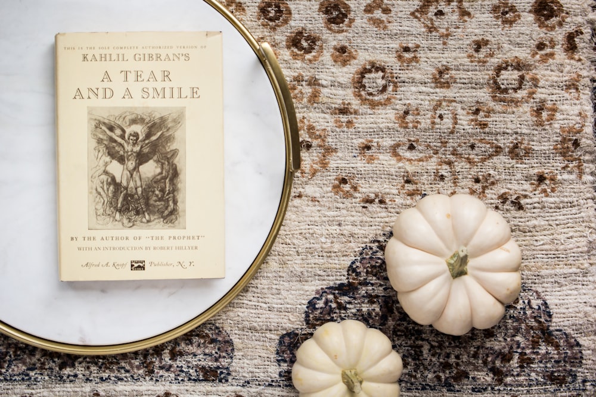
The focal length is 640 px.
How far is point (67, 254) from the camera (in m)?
0.554
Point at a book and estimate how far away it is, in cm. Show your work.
Location: (139, 155)
Endpoints: (137, 33), (141, 278)
Apparent size = sqrt((141 - 137)^2 + (278 - 33)^2) = 245 px
Physical size: about 21.1 cm
Depth = focal length * physical size / apparent size = 640 * 21.1 / 245 = 55.1 cm
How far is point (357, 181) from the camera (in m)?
0.585
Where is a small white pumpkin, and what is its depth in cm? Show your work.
Location: (453, 263)
Endpoints: (416, 205), (492, 325)
Apparent size = sqrt((492 - 416)^2 + (325 - 205)^2) = 142 px
Physical size: about 12.0 cm
Depth = focal length * physical size / apparent size = 640 * 12.0 / 142 = 54.1 cm
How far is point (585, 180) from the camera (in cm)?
59.0
